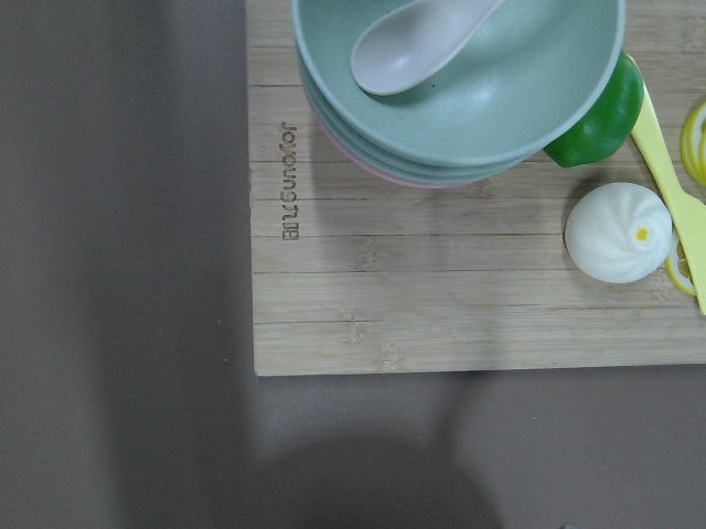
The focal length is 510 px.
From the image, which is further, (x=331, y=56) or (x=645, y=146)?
(x=645, y=146)

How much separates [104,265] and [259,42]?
16.8 centimetres

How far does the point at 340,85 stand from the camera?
0.235 metres

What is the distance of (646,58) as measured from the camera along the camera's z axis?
0.316m

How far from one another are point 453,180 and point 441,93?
52 millimetres

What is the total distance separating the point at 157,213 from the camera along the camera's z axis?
320mm

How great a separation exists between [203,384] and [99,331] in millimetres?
73

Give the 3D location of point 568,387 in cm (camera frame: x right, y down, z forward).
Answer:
(14.2, 8.3, 33.7)

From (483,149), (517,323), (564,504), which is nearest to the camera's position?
(483,149)

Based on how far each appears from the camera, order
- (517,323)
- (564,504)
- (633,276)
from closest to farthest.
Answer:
(633,276) < (517,323) < (564,504)

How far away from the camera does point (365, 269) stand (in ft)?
1.029

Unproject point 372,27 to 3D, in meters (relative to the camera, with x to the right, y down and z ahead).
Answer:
(0.008, -0.112, 0.241)

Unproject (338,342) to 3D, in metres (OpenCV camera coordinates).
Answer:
(-0.010, 0.049, 0.316)

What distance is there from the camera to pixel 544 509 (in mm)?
342

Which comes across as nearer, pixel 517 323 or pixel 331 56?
pixel 331 56

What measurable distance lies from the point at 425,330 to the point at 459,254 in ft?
0.170

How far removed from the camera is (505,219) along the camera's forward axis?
1.036ft

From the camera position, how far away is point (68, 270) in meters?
0.320

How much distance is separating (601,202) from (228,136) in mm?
227

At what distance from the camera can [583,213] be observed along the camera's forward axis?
300 mm

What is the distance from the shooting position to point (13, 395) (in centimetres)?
32.4

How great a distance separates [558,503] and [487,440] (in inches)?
2.62

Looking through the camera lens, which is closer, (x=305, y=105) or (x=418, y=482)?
(x=305, y=105)
